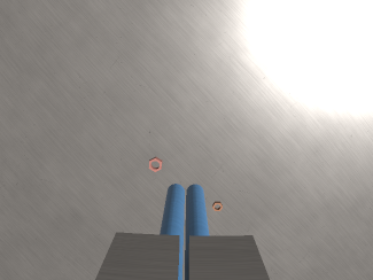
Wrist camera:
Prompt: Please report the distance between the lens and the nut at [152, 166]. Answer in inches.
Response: 14.1 in

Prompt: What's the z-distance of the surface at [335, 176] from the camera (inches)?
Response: 14.2 in

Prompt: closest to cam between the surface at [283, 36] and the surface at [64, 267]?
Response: the surface at [283, 36]

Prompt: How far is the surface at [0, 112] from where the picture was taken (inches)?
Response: 13.9 in

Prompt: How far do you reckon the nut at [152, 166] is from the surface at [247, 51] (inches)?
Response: 6.0 in

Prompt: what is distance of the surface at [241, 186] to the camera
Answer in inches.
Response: 14.3 in

